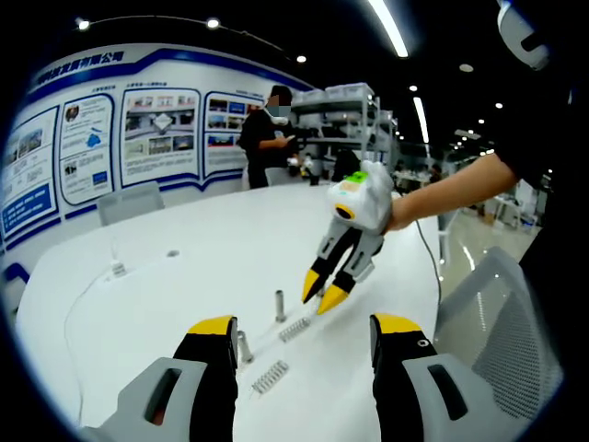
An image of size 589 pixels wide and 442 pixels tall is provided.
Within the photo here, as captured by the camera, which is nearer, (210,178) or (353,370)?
(353,370)

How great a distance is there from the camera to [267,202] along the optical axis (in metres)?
1.004

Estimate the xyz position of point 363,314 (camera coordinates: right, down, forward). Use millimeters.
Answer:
(107, 150, 294)

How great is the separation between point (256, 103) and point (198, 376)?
9.709 ft

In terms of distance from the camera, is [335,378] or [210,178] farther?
[210,178]

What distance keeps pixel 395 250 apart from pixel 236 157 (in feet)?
7.804

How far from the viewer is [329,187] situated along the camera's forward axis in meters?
1.562

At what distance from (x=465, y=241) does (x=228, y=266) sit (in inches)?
130.18

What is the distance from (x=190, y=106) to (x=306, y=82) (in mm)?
2349

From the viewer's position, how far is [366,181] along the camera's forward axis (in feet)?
0.684

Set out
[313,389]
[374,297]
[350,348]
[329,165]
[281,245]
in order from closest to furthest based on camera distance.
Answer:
[313,389]
[350,348]
[374,297]
[281,245]
[329,165]

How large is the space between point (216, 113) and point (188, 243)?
212.6 cm

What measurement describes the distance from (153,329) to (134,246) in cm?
39.6

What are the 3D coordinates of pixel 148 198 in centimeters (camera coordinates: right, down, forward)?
(-86.4, -15.5, 86.1)

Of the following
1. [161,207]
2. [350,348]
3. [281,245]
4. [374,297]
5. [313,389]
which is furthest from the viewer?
[161,207]

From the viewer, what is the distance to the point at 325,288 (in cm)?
36.3

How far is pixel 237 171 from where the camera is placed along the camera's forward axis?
8.081ft

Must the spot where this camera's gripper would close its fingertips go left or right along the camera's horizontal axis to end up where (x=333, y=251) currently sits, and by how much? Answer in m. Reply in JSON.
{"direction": "right", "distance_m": 0.043}

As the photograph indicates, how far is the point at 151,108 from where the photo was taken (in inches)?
50.77

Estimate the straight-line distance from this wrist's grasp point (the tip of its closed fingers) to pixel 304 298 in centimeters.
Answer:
14.9

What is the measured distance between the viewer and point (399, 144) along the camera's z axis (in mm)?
4560

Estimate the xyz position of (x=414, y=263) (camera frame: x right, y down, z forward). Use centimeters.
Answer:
(30.2, 10.0, 44.4)

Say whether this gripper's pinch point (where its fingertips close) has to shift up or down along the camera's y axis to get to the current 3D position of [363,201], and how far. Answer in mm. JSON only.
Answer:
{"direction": "up", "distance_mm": 85}

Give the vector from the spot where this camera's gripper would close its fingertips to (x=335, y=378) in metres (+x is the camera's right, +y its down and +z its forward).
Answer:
(0.040, 0.131, 0.069)

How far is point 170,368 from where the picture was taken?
0.046 metres

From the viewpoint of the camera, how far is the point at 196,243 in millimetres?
522

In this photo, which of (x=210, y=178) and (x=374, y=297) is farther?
(x=210, y=178)
